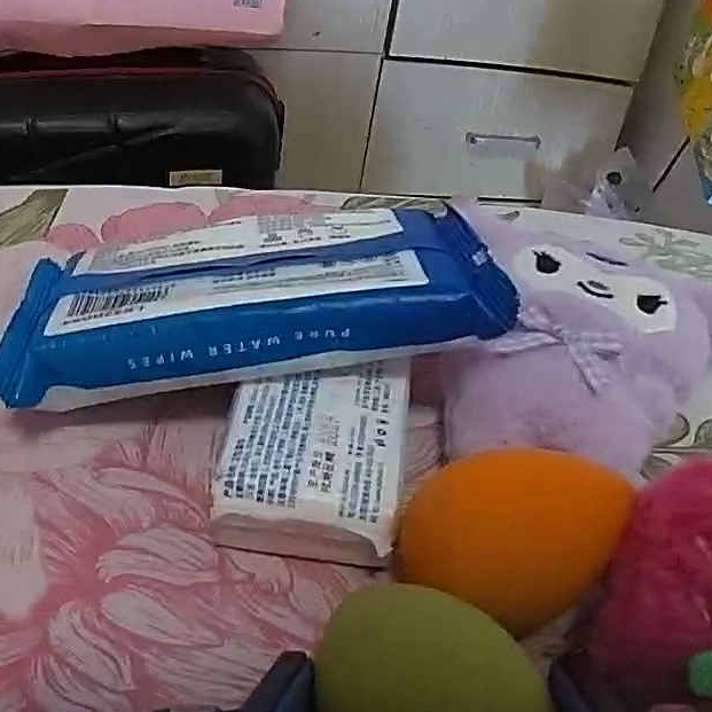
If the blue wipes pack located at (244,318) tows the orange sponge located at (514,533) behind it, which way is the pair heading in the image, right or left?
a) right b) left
b
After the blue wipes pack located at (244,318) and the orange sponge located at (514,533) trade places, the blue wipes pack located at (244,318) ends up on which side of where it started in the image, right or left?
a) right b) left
a
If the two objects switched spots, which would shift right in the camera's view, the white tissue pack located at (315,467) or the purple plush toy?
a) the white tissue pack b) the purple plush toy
a
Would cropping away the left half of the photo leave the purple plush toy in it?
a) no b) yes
b
